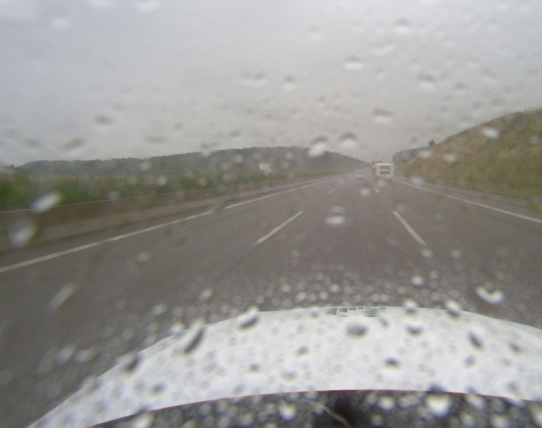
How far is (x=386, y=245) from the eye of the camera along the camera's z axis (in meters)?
7.22

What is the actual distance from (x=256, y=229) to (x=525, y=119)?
4501 cm

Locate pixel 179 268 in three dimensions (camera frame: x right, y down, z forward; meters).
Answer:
(-1.38, 0.84, 6.55)

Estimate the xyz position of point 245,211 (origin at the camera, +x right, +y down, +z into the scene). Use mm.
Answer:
(-875, -130, 15098)

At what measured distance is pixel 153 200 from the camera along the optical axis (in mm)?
14036

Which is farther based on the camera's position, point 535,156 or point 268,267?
point 535,156

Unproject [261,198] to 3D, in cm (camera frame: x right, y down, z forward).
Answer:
(-40, -92, 2217)

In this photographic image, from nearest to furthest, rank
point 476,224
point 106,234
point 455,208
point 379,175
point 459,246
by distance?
point 459,246
point 476,224
point 106,234
point 455,208
point 379,175

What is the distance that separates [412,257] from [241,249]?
336 centimetres

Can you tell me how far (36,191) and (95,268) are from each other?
494 centimetres

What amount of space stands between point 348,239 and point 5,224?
7.12 m

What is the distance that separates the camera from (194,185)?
1830 cm

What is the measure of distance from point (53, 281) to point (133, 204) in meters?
6.93

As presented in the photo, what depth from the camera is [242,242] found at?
8.73 m

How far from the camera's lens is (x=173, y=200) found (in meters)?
15.4

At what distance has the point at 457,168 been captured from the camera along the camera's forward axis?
43.4 meters

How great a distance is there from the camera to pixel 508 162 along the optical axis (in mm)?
28997

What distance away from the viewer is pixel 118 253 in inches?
328

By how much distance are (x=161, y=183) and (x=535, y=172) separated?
76.4 ft

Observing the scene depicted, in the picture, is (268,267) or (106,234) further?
(106,234)

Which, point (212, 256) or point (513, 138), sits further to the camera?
point (513, 138)

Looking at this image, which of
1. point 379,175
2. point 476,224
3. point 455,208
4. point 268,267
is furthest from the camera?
point 379,175

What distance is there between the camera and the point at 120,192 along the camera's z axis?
13477 mm
